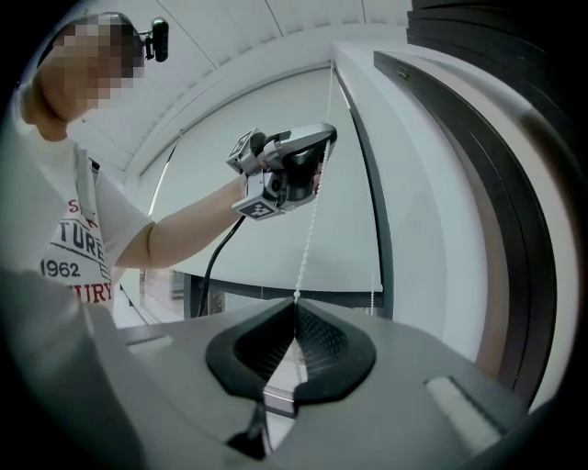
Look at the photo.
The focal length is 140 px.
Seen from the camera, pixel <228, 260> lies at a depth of 54.6 cm.
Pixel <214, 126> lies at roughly 87.7 cm from the camera.
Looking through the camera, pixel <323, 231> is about 45.6 cm away.
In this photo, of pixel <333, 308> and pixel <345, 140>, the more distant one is pixel <345, 140>.
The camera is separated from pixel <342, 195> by 46.1 cm.
